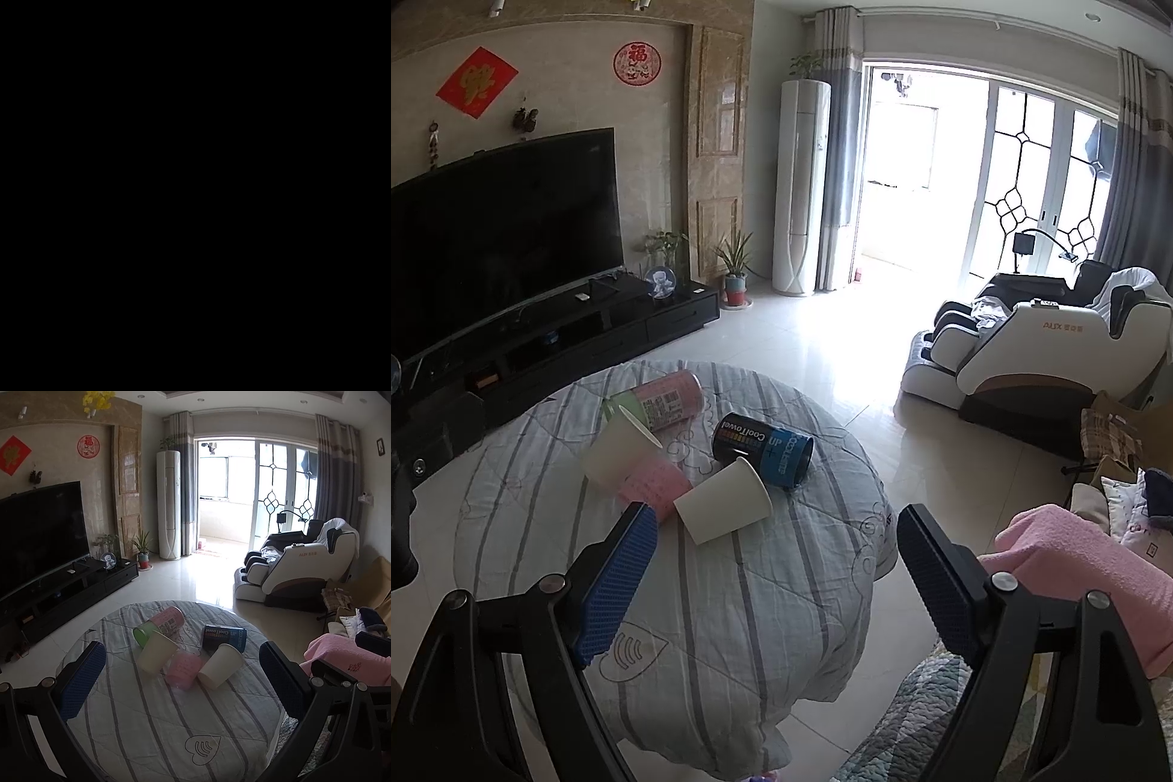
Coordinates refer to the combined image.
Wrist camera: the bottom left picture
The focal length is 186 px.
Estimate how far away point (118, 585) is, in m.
2.097
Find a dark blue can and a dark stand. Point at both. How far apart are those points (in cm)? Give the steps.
Dark blue can: at (224, 638), depth ≈ 42.7 cm
Dark stand: at (79, 585), depth ≈ 169.8 cm
Difference across the image ≈ 114.6 cm
Depth difference = 169.8 - 42.7 = 127.1 cm
Straight-line distance = √(difference across the image² + depth difference²) = √(114.6² + 127.1²) = 171.1 cm
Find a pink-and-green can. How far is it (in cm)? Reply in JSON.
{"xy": [161, 625], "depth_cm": 46.2}
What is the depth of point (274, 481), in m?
2.135
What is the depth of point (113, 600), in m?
1.927
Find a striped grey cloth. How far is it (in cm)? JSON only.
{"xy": [155, 728], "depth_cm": 27.7}
